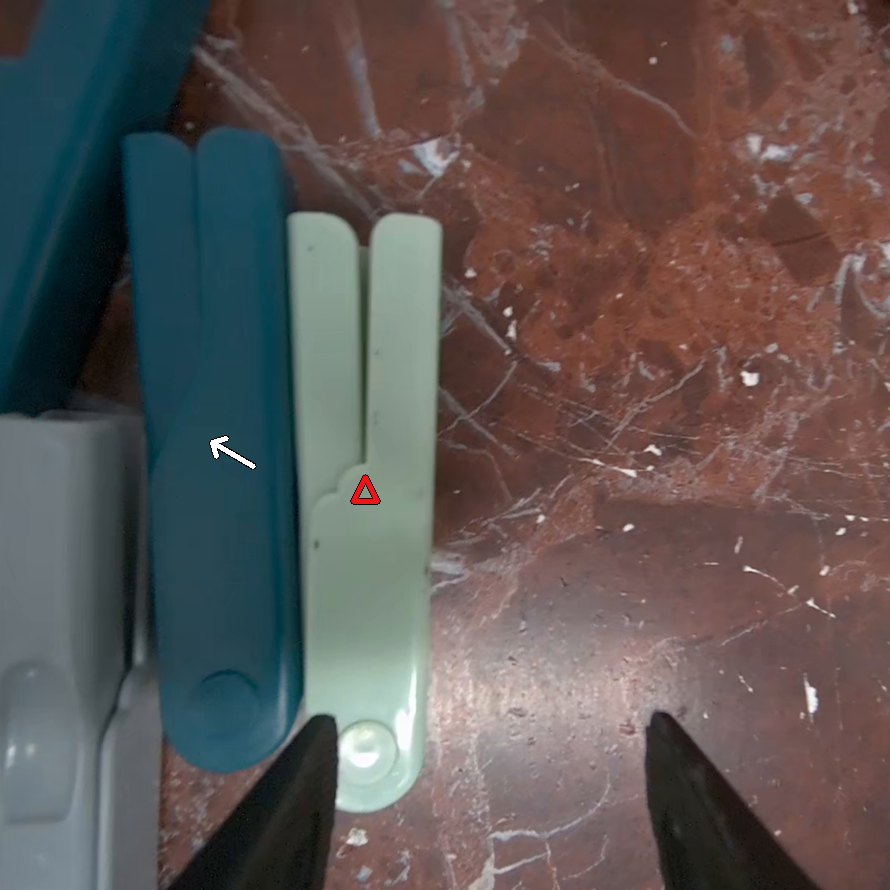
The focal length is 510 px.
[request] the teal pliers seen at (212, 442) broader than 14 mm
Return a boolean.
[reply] True
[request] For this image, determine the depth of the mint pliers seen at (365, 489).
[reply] 129 mm.
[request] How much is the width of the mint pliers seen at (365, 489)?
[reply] 34 mm.
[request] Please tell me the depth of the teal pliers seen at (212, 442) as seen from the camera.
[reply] 121 mm.
